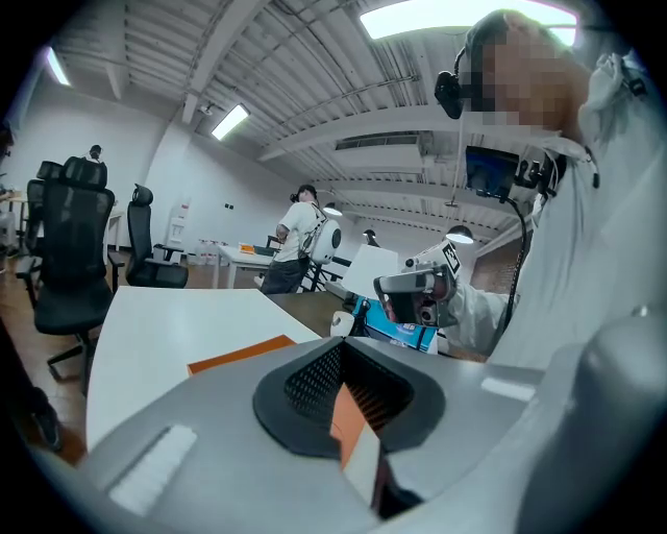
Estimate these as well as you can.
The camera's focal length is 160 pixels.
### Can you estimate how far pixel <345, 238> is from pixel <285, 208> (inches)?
~84.1 inches

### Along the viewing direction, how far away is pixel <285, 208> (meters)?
~3.703 meters

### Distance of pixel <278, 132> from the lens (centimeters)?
~221.7 centimeters

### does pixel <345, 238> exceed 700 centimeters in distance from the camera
No

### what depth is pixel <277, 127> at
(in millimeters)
~2086 millimeters

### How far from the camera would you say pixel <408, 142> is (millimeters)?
~1634 millimeters

